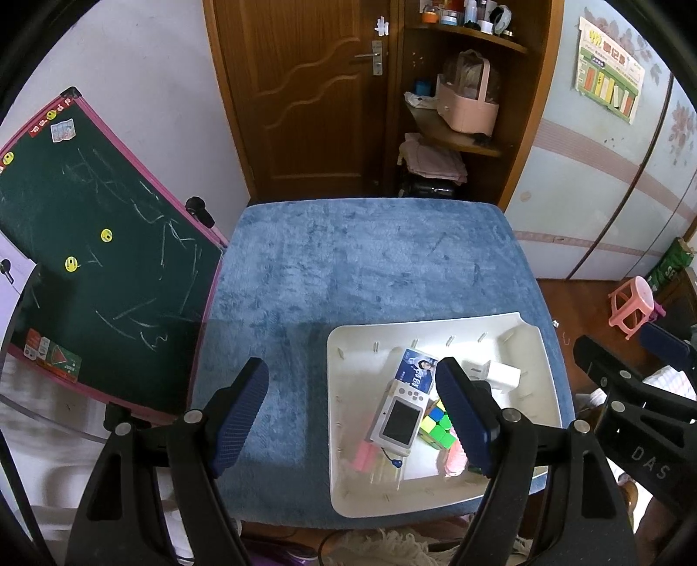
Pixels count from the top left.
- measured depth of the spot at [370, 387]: 37.1 centimetres
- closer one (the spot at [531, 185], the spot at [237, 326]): the spot at [237, 326]
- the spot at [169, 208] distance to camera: 51.7 centimetres
